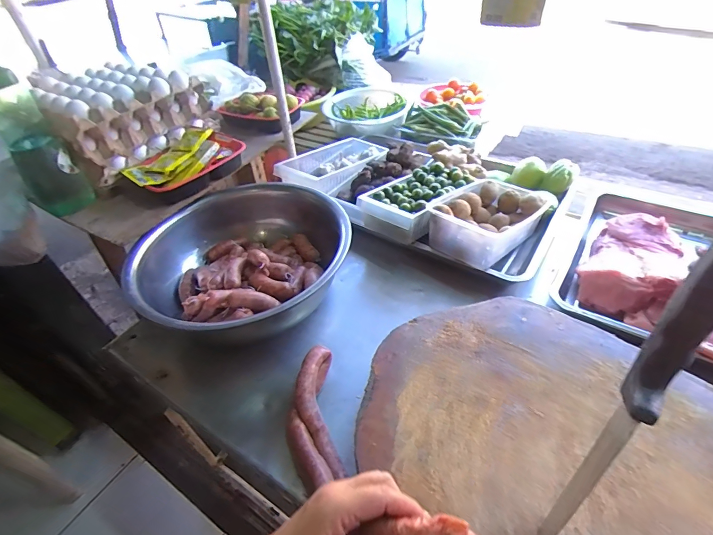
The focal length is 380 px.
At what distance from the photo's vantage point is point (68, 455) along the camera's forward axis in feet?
3.842

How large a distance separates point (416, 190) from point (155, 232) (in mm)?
506

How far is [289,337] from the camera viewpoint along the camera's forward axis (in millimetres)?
633

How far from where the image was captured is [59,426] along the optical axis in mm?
1170

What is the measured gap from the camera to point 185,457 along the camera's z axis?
4.216ft

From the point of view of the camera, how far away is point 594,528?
1.167 feet

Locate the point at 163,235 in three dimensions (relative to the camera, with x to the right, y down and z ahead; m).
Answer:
(-0.365, -0.060, 0.723)

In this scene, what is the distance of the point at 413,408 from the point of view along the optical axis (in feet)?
1.495

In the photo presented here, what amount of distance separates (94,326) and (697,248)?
161.2 centimetres

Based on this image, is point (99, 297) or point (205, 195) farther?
point (99, 297)

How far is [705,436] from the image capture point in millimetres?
412

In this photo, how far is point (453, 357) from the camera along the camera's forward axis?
50.5 cm

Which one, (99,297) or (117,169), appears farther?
(99,297)

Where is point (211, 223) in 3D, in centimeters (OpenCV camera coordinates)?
(-29.5, -9.0, 77.3)

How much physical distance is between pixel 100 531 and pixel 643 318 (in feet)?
4.696

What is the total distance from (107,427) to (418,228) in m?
1.244

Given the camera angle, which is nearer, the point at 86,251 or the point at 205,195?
the point at 205,195

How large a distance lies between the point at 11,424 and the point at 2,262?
58.4 cm

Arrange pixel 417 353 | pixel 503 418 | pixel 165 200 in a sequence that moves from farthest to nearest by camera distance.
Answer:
pixel 165 200 → pixel 417 353 → pixel 503 418

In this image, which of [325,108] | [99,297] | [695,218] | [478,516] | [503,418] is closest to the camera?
[478,516]

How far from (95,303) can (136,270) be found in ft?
4.861

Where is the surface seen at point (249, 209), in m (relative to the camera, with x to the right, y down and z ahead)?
(-0.224, -0.121, 0.798)

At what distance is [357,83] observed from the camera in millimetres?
1272
